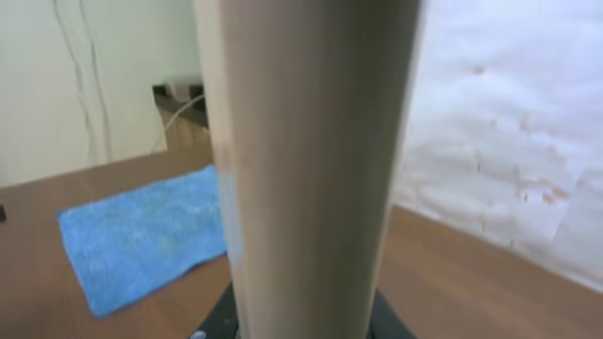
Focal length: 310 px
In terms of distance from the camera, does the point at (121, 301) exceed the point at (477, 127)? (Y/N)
N
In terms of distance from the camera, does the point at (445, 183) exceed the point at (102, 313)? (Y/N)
Y
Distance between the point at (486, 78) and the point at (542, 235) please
23.1 centimetres
